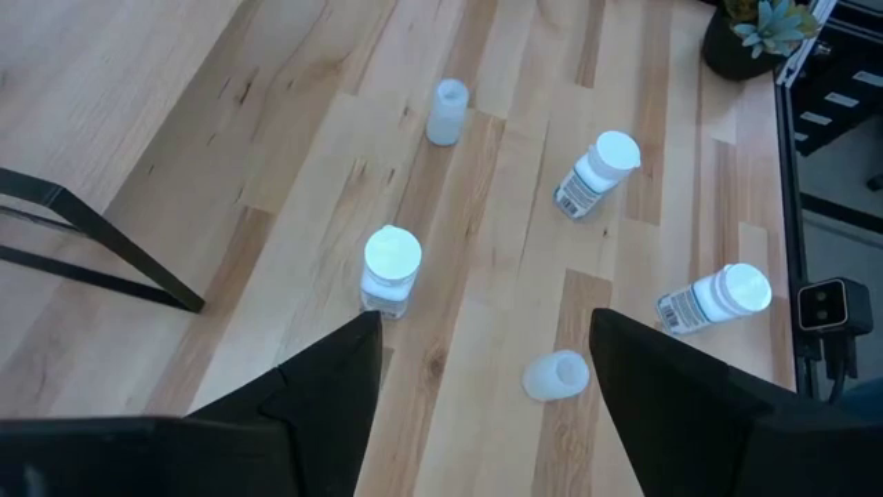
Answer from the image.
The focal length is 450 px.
Before I go further, how long is the white bottle located at x=602, y=167?
(a) 90 millimeters
(b) 159 millimeters
Answer:
(a)
teleop here, will the white bottle located at x=602, y=167 fit between the pads at 50 millimeters open?
(a) Yes
(b) No
Answer:
(a)
Q: distance between the labelled bottle located at x=393, y=253 and the white bottle located at x=602, y=167?
(a) 392 millimeters
(b) 192 millimeters
Answer:
(b)
Estimate depth: the white bottle located at x=602, y=167.
(a) 774 millimeters
(b) 3353 millimeters
(c) 1611 millimeters
(d) 372 millimeters
Answer:
(d)
Where along the depth axis is the labelled bottle located at x=393, y=253, counting from the camera?
(a) 304 millimeters
(b) 450 millimeters
(c) 667 millimeters
Answer:
(a)
